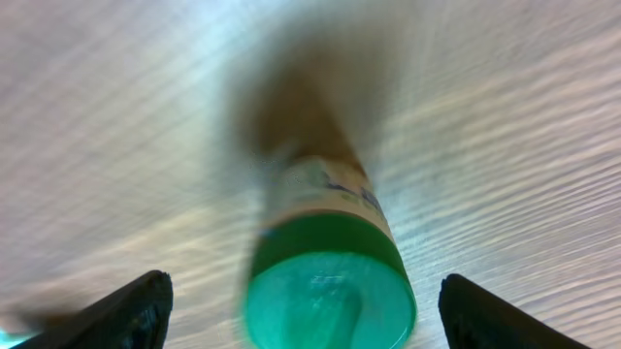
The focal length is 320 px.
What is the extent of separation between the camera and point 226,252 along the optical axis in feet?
0.659

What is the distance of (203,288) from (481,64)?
214 millimetres

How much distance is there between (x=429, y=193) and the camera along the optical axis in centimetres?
18.4

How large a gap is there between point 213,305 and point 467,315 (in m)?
0.186

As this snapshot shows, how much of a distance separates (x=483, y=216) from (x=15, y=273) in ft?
0.998

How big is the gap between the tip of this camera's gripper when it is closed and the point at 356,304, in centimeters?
2.2

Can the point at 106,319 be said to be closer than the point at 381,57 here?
Yes

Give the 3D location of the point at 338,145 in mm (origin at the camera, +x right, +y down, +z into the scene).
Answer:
(17, -15, 172)

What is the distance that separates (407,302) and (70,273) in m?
0.217

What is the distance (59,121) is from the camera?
0.539 feet

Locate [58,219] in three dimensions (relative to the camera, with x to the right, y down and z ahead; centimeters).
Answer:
(-15.1, 2.8, 18.9)

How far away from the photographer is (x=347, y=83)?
15.8 centimetres

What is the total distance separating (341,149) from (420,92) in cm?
5.0

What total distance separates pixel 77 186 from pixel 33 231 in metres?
0.047

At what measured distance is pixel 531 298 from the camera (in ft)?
0.721

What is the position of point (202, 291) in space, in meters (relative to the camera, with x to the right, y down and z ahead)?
(-0.072, 0.081, 0.215)

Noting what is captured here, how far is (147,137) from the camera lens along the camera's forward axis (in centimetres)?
16.9

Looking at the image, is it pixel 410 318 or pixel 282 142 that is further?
pixel 282 142

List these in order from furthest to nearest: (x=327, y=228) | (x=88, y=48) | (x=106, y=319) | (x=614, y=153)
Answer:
(x=614, y=153), (x=88, y=48), (x=327, y=228), (x=106, y=319)

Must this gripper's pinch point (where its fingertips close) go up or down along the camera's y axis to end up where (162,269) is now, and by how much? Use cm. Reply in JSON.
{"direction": "down", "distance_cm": 2.9}

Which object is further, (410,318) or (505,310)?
(410,318)

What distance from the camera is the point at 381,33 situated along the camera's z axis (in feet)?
0.488

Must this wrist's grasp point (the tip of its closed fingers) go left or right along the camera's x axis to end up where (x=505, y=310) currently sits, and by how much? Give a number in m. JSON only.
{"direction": "right", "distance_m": 0.043}

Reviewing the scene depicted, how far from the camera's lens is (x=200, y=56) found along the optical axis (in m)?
0.152

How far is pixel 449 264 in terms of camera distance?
20.6cm

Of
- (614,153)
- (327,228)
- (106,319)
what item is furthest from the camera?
(614,153)

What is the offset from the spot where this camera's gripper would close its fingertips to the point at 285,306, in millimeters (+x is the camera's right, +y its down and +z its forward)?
(-7, 11, 11)
